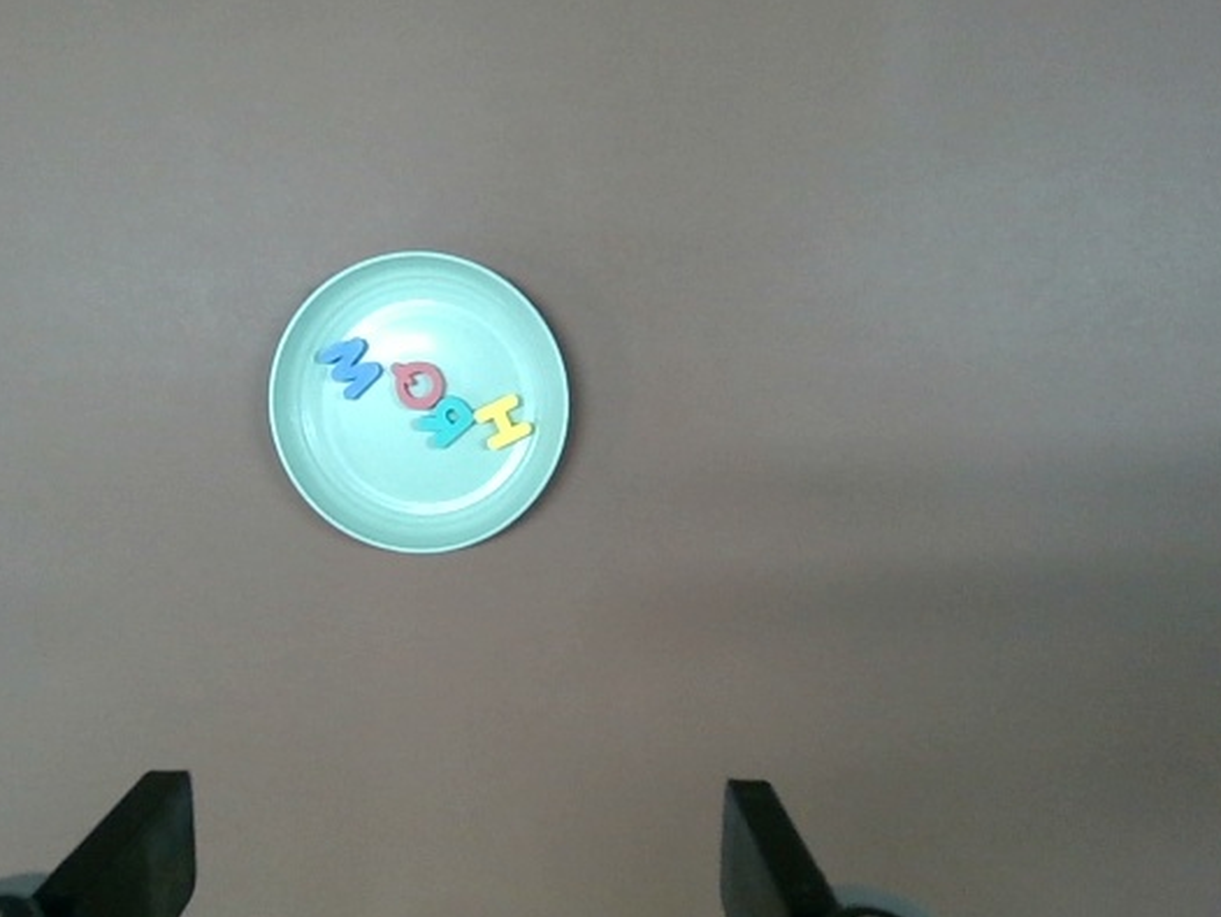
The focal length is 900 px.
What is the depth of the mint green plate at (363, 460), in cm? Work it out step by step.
Physical size ≈ 19.9 cm
Edges: (418, 254), (418, 551)
Size in pixels = 551 - 254 = 297 px
Distance = focal length * physical size / size in pixels = 900 * 19.9 / 297 = 60.3 cm
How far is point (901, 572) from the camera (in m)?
0.629
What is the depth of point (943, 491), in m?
0.621
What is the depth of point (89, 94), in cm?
59.8
